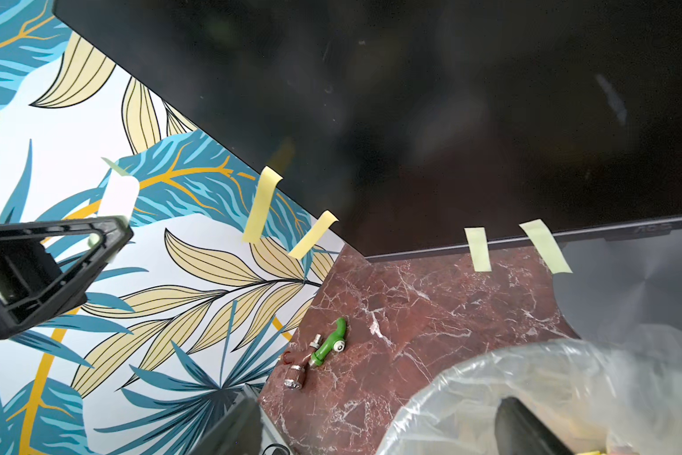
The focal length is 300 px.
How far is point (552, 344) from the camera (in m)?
0.159
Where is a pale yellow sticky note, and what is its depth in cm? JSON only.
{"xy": [118, 197], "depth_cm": 20.9}
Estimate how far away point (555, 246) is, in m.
0.288
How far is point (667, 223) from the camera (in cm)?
23.7
